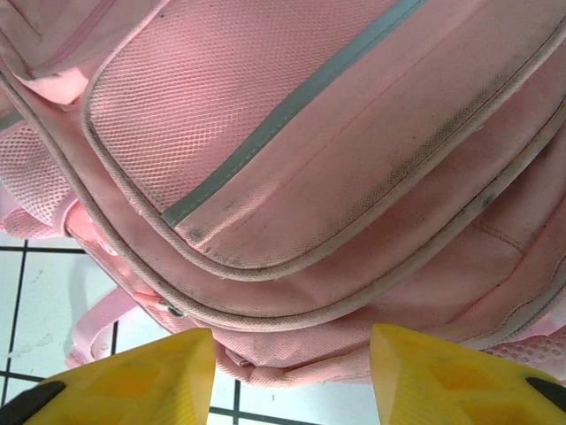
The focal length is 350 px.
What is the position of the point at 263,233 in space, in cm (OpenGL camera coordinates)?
(-0.7, -0.7, -13.5)

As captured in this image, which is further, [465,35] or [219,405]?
[219,405]

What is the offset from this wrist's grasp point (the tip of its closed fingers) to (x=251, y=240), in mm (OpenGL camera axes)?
(-14, 25, -43)

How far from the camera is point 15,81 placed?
199 mm

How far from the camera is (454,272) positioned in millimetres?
139

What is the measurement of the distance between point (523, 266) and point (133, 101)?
0.184 m

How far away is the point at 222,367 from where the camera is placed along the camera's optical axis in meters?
0.153

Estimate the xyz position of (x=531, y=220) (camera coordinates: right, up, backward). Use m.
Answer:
(0.099, -0.002, -0.138)

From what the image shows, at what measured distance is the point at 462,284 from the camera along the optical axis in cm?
13.9

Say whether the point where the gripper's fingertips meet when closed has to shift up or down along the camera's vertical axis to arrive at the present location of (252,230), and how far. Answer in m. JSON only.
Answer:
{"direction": "up", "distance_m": 0.029}

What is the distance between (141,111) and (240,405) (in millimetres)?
184

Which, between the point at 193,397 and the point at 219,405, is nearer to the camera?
the point at 193,397

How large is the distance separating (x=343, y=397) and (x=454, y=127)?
16.2cm

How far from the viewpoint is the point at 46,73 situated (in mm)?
193

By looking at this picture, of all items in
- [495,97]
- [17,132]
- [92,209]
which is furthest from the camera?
[17,132]

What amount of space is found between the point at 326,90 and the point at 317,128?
0.017m

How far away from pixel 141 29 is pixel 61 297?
0.701ft

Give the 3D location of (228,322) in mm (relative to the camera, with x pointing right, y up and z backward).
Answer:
(-22, -44, -143)

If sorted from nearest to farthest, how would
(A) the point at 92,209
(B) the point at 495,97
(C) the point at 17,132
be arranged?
1. (B) the point at 495,97
2. (A) the point at 92,209
3. (C) the point at 17,132

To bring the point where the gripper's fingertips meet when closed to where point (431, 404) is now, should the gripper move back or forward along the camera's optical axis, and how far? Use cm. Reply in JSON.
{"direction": "back", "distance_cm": 3.6}

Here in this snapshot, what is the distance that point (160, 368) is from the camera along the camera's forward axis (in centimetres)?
6.9

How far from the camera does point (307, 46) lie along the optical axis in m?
0.154

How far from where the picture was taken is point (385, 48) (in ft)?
0.461

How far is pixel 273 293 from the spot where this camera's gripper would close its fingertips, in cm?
4.7

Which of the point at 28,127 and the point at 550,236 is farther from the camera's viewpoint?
the point at 28,127

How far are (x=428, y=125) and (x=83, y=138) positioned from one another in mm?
167

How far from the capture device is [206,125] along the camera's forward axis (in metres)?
0.155
